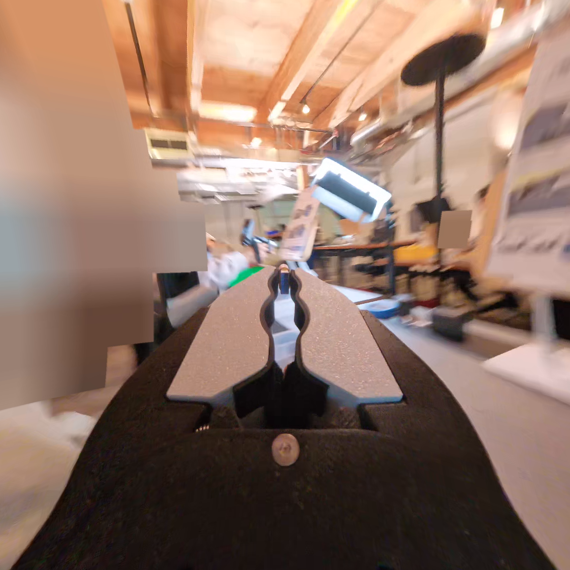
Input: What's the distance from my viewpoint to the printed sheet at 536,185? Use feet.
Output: 1.3
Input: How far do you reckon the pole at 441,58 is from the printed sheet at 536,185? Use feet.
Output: 4.8
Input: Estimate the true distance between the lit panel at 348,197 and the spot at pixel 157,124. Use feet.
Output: 15.1
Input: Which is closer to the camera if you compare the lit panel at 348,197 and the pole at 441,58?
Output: lit panel
